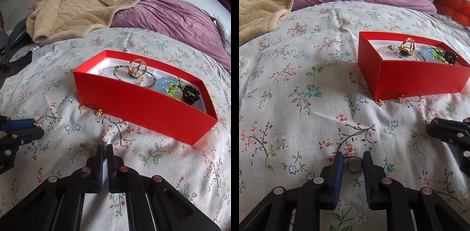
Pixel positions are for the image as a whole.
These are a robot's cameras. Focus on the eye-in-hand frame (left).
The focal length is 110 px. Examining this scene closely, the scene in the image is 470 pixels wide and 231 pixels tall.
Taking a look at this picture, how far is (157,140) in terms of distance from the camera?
0.129 metres

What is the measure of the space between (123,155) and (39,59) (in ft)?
1.688

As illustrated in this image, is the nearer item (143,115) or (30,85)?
(143,115)

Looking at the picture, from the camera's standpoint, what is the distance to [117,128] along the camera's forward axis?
13.7 cm

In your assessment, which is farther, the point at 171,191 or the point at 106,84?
the point at 106,84

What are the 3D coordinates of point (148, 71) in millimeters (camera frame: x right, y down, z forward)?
(54, -72, 163)

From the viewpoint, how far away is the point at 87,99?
146 mm

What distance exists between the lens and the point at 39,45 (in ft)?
1.599

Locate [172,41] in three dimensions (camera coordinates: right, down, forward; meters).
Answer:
(0.237, -0.296, 0.317)

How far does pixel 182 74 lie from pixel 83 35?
42.2 cm

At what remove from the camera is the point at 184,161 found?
109 millimetres

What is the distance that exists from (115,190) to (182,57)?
39.9 centimetres

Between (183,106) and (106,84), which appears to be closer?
(183,106)

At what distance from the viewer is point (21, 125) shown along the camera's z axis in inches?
4.32

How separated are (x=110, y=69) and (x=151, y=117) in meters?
0.097

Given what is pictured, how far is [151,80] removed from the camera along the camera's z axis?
148 mm

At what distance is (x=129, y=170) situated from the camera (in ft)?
0.244
